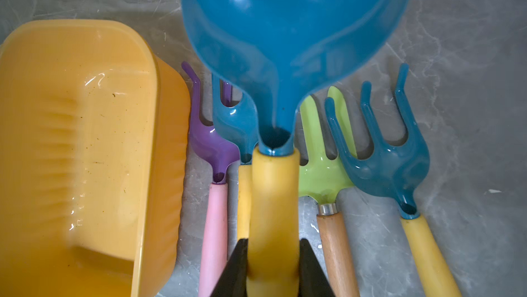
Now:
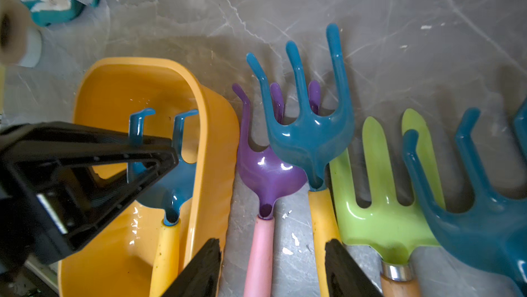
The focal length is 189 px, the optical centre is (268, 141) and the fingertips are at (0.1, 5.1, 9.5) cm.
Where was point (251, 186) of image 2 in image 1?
[205, 157]
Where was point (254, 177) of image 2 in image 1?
[207, 148]
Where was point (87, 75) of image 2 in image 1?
[9, 40]
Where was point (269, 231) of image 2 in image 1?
[223, 195]
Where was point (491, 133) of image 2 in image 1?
[383, 102]
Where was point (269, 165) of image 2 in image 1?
[220, 137]
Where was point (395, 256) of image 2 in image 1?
[326, 200]
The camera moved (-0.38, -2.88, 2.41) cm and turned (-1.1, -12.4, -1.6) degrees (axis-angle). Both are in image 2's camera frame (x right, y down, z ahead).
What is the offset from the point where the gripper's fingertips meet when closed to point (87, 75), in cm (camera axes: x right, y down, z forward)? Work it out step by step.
In image 1: (9, 40)
Lens distortion: small, but non-square pixels can throw off triangulation
Depth ≈ 17.4 cm
Right of the camera ≈ -16.7 cm
Down from the camera ≈ -5.7 cm
Offset = (right, down, depth) - fingertips = (-16.7, -5.7, 17.4) - (0.1, 5.1, 9.5) = (-16.8, -10.8, 7.9) cm
Between the fingers? no
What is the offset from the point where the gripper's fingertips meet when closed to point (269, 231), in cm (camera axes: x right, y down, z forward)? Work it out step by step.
In image 1: (223, 195)
Lens distortion: small
Without the rotation = (223, 195) rotated by (1.1, 12.4, 1.6) degrees = (263, 189)
Parallax in y = 189 - 231 = -42 px
Pixels from centre = 189 - 141 = 48 px
Depth = (focal length · move down - pixels from centre · move ahead) / parallax = (189 · (-2.88) - 48 · 2.41) / (-42) = (-544.32 - 115.68) / (-42) = -660 / (-42) = 15.7 cm
Right of the camera ≈ 0.1 cm
Down from the camera ≈ 7.0 cm
Offset = (right, down, depth) - fingertips = (0.1, 7.0, 15.7) - (0.1, 5.1, 9.5) = (0.0, 1.9, 6.2) cm
Between the fingers? no
